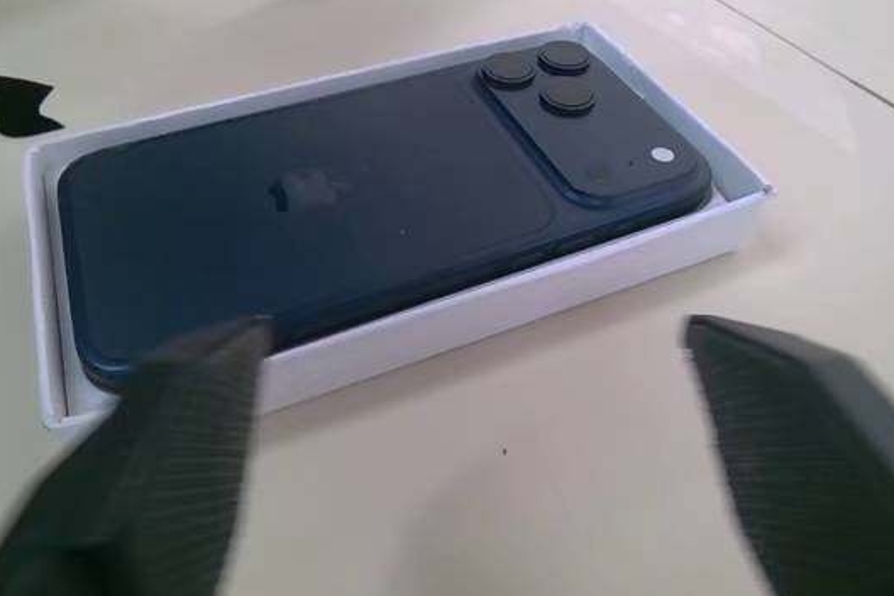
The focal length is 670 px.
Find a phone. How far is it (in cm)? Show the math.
Pixel: (327, 215)
Endpoints: (66, 281), (673, 129)
Size in pixels = sqrt((673 - 66)^2 + (281 - 129)^2) = 626 px
True size: about 17.1 cm
Distance from the camera = focal length * true size / size in pixels = 670 * 17.1 / 626 = 18.3 cm
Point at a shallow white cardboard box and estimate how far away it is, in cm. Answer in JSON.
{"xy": [417, 334], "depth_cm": 16.2}
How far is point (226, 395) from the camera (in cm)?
8.1
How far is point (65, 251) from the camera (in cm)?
16.8
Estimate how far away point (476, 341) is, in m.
0.17
